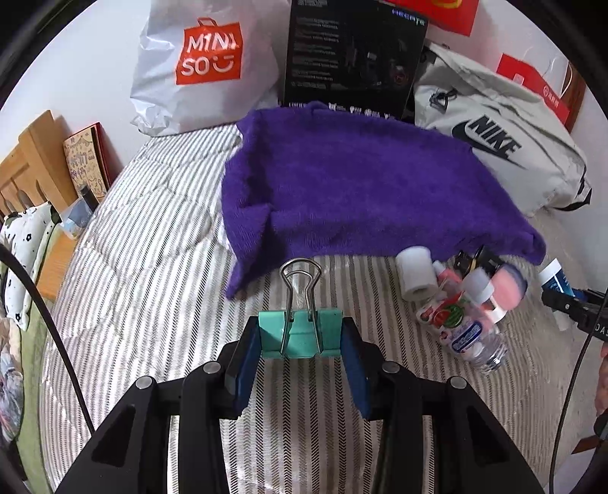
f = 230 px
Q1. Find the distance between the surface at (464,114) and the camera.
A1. 25.3 cm

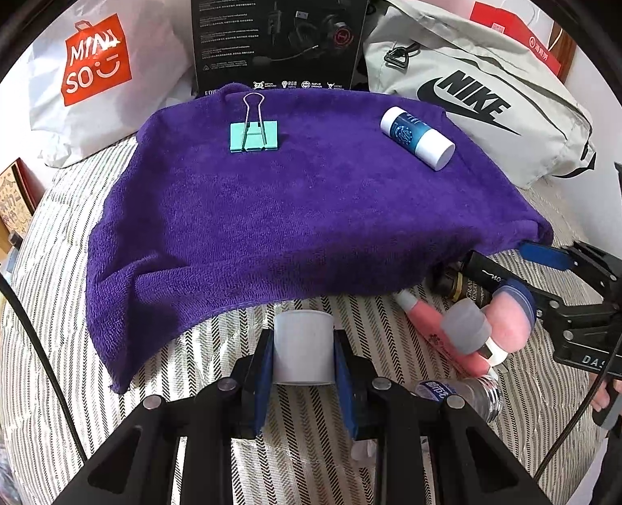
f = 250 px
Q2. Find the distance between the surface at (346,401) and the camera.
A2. 7.3 cm

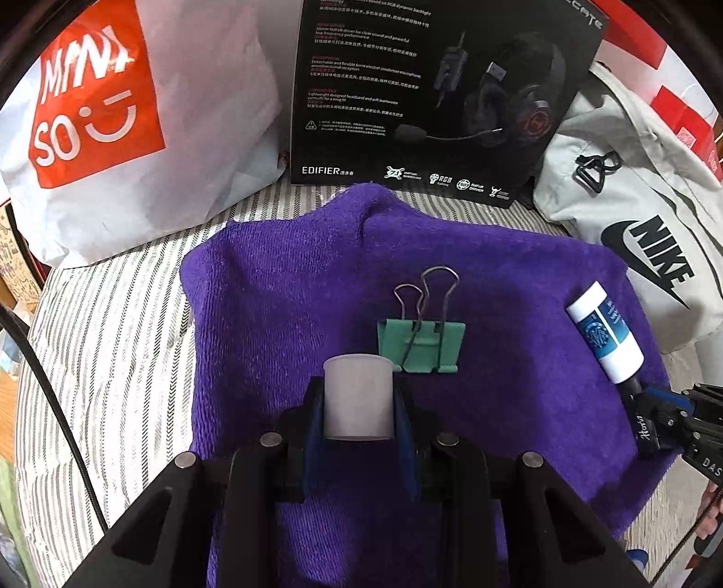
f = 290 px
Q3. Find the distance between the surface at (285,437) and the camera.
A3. 7.4 cm

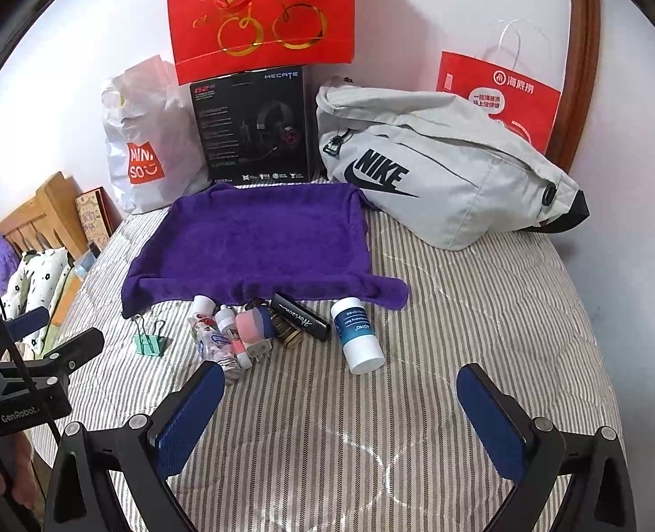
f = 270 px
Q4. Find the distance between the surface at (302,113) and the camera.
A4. 42.0 cm

